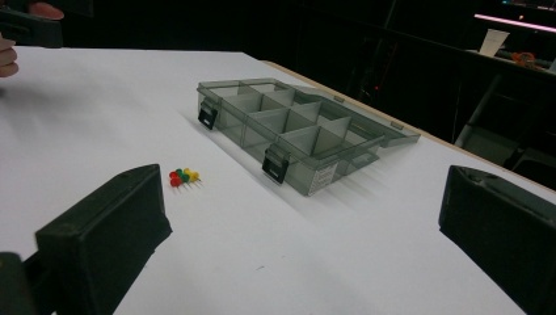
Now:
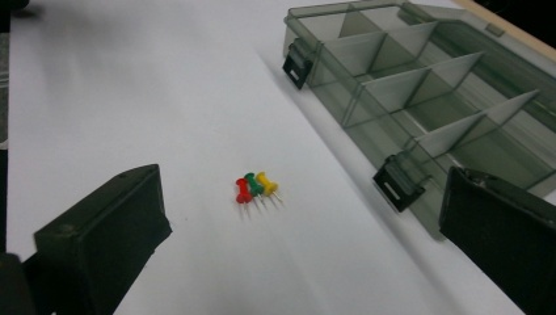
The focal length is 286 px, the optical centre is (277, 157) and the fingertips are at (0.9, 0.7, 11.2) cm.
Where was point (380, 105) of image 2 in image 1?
[259, 124]
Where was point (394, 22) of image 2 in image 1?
[269, 91]
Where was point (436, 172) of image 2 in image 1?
[293, 150]
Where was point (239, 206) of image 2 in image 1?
[173, 188]
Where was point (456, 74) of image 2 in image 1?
[311, 115]
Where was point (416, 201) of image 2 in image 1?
[286, 172]
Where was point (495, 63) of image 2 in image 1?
[329, 107]
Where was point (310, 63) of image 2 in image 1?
[215, 111]
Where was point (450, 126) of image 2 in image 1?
[300, 130]
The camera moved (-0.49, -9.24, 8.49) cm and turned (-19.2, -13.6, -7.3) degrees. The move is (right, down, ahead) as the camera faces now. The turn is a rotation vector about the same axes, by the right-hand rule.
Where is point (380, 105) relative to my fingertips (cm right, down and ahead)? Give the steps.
Match in image 1: (259, 124)
Lens distortion: small
Corrected for the turn = (259, 124) rotated by (19.2, 13.6, 7.3) degrees = (341, 20)
Parallax in y = 20 − 105 = -85 px
Pixels from centre = 20 − 157 = -137 px
Depth = (focal length × move down − pixels from centre × move ahead) / parallax = (286 × (-9.24) − (-137) × 8.49) / (-85) = (-2642.64 − (-1163.13)) / (-85) = -1479.51 / (-85) = 17.4 cm
Right of the camera = (x − centre x) × depth / focal length = (380 − 277) × 17.4 / 286 = 6.3 cm
Down from the camera = (y − centre y) × depth / focal length = (105 − 157) × 17.4 / 286 = -3.2 cm
Offset = (right, down, depth) − fingertips = (6.3, -3.2, 17.4) − (0.9, 0.7, 11.2) = (5.4, -3.9, 6.2) cm
If I closed now, would that point be between the fingertips? no
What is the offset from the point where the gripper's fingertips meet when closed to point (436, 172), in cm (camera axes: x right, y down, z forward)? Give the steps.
Match in image 1: (293, 150)
Lens distortion: small
Corrected for the turn = (293, 150) rotated by (19.2, 13.6, 7.3) degrees = (375, 54)
Parallax in y = 54 − 172 = -118 px
Pixels from centre = 54 − 157 = -103 px
Depth = (focal length × move down − pixels from centre × move ahead) / parallax = (286 × (-9.24) − (-103) × 8.49) / (-118) = (-2642.64 − (-874.47)) / (-118) = -1768.17 / (-118) = 15.0 cm
Right of the camera = (x − centre x) × depth / focal length = (436 − 277) × 15.0 / 286 = 8.3 cm
Down from the camera = (y − centre y) × depth / focal length = (172 − 157) × 15.0 / 286 = 0.8 cm
Offset = (right, down, depth) − fingertips = (8.3, 0.8, 15.0) − (0.9, 0.7, 11.2) = (7.4, 0.1, 3.8) cm
If I closed now, would that point be between the fingertips? no
